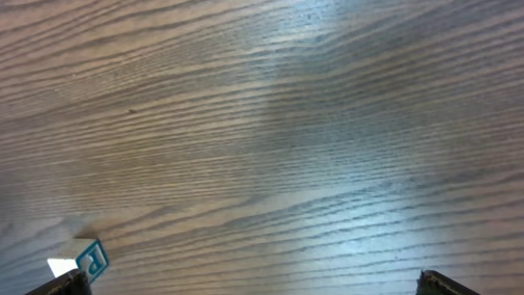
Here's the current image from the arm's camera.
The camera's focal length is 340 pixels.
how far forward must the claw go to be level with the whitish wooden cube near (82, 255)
14.8 centimetres.
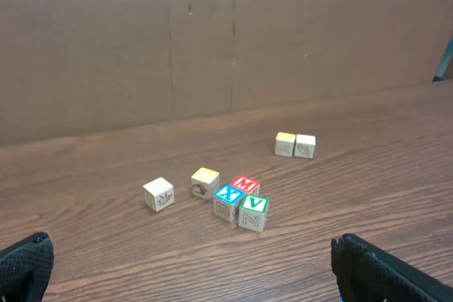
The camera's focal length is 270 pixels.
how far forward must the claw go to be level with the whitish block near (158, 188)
23.3 centimetres.
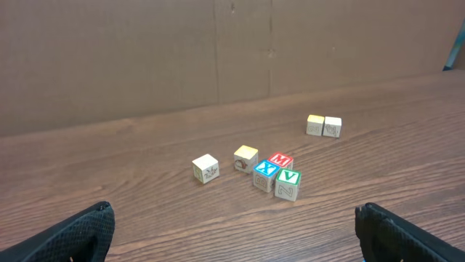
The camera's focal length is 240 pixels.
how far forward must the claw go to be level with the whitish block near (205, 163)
23.3 centimetres.
